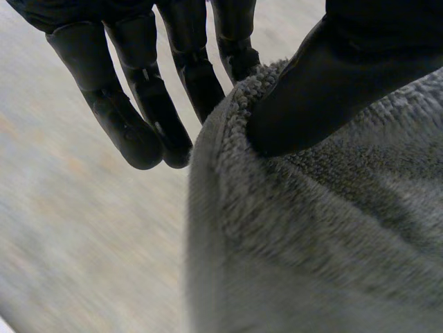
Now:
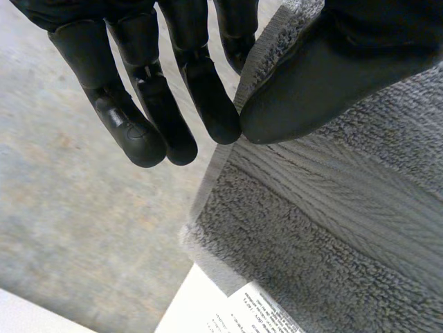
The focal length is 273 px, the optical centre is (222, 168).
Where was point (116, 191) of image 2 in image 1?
[147, 231]
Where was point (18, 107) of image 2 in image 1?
[74, 116]
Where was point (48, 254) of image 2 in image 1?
[55, 283]
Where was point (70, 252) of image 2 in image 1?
[78, 287]
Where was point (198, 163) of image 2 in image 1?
hidden
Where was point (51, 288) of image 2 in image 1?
[46, 324]
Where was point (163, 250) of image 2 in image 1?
[180, 315]
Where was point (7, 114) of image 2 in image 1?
[63, 121]
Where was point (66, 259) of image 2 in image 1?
[71, 294]
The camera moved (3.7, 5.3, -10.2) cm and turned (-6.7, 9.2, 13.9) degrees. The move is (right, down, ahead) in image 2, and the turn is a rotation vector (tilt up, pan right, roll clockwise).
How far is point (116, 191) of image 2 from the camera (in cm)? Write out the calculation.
Match in image 1: (147, 231)
Lens distortion: small
Corrected for the turn = (147, 231) rotated by (6.7, -9.2, -13.9) degrees = (115, 223)
Parallax in y = 223 − 191 = 32 px
Pixels from centre = 223 − 168 = 55 px
Depth = (focal length × move down − pixels from centre × move ahead) ÷ parallax = (273 × 5.3 − 55 × (-10.2)) ÷ 32 = (1446.9 − (-561)) ÷ 32 = 2007.9 ÷ 32 = 62.7 cm
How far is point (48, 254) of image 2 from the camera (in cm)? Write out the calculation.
Match in image 1: (55, 283)
Lens distortion: small
Corrected for the turn = (55, 283) rotated by (6.7, -9.2, -13.9) degrees = (32, 301)
Parallax in y = 301 − 254 = 47 px
Pixels from centre = 301 − 168 = 133 px
Depth = (focal length × move down − pixels from centre × move ahead) ÷ parallax = (273 × 5.3 − 133 × (-10.2)) ÷ 47 = (1446.9 − (-1356.6)) ÷ 47 = 2803.5 ÷ 47 = 59.6 cm
